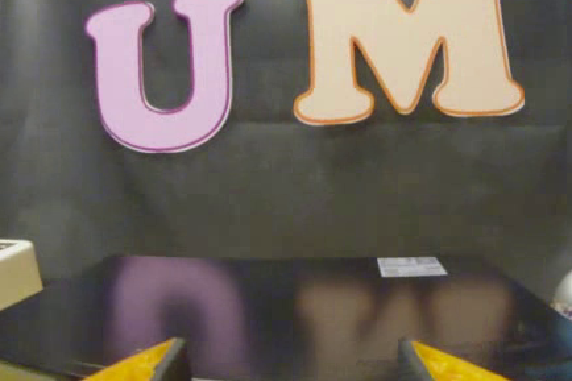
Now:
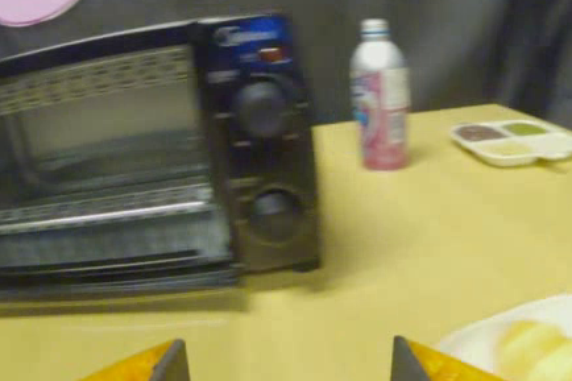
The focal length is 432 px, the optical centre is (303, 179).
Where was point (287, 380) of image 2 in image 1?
out of view
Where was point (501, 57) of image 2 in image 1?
out of view
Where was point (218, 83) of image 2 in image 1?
out of view
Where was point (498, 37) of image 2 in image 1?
out of view
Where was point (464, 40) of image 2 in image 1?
out of view
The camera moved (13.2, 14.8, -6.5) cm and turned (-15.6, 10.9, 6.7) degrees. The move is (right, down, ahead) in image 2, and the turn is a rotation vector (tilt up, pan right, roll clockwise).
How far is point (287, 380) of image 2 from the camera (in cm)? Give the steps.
In image 1: out of view, so can't triangulate
Depth ≈ 21.7 cm
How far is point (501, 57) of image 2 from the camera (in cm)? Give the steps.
In image 1: out of view, so can't triangulate
Depth ≈ 76.3 cm
